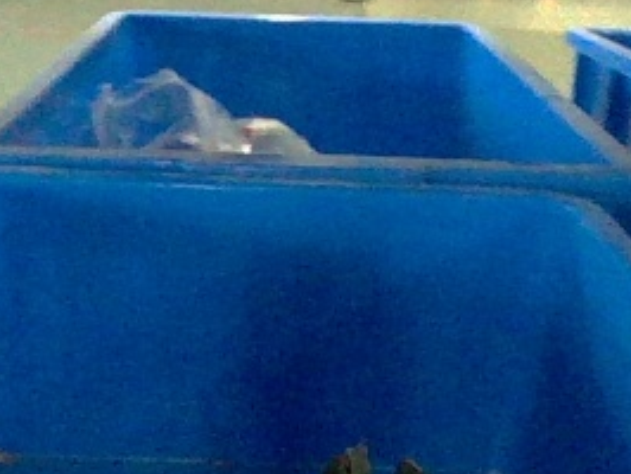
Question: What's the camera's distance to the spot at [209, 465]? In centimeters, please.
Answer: approx. 49.8 centimetres

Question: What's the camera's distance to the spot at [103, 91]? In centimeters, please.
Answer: approx. 77.8 centimetres

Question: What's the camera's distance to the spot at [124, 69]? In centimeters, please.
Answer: approx. 87.4 centimetres

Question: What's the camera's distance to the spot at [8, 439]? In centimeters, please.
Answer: approx. 49.4 centimetres

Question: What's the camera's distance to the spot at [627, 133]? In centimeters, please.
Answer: approx. 80.4 centimetres

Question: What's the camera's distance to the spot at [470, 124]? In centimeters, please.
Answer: approx. 85.2 centimetres

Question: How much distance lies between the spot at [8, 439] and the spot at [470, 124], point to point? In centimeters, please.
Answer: approx. 51.0 centimetres

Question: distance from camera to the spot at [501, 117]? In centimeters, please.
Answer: approx. 74.7 centimetres

